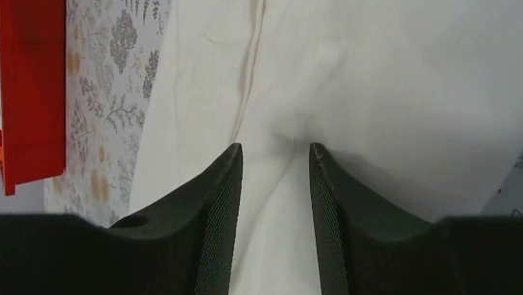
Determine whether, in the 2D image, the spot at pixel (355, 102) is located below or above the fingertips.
above
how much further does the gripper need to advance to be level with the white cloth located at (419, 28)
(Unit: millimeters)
13 millimetres
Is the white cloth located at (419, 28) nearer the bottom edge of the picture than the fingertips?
no
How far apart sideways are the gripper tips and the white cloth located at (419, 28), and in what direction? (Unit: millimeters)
right by 46 millimetres
